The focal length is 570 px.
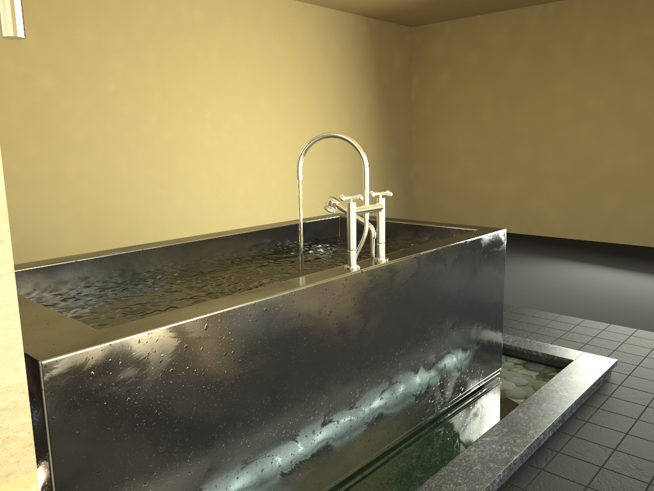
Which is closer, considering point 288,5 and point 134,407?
point 134,407

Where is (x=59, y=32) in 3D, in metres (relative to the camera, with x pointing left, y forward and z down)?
(2.04, 4.32, -1.56)

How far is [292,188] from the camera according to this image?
20.6 ft

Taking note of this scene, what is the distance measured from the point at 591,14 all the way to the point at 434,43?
1960 millimetres

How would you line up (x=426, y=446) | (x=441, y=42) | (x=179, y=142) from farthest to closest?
(x=441, y=42)
(x=179, y=142)
(x=426, y=446)

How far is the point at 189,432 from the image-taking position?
4.74 feet

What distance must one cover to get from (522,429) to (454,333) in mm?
460

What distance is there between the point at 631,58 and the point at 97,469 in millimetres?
6385

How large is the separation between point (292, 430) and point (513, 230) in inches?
231

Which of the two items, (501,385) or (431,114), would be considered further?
(431,114)

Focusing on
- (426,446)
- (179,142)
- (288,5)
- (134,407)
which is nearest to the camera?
(134,407)

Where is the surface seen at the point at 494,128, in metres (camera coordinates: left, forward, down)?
(-2.08, 7.02, -1.34)

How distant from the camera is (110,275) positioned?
2.28 m

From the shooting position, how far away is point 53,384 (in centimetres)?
118

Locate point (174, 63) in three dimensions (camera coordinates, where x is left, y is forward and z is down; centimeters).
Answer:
(137, 506, -155)

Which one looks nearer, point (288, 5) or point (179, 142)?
point (179, 142)

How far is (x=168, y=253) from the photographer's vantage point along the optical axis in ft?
8.09

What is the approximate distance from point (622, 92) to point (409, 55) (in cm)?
277

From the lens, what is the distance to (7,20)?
603mm

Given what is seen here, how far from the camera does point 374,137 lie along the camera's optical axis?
728cm

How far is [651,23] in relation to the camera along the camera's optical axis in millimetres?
5744

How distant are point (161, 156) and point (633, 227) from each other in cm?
494

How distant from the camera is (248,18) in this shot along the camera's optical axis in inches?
221
